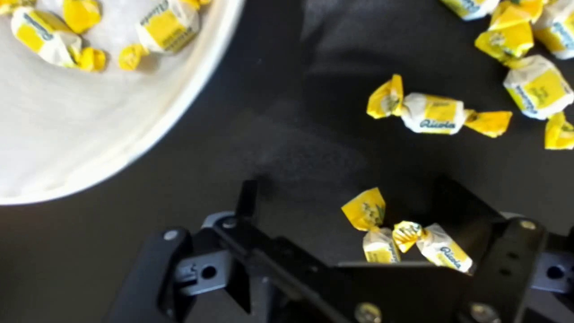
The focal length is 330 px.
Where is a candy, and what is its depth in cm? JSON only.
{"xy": [537, 85], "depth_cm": 12.8}
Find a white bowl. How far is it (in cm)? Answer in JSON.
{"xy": [84, 120], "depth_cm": 13.5}
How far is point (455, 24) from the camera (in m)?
0.137
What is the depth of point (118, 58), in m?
0.142
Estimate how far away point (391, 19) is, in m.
0.139
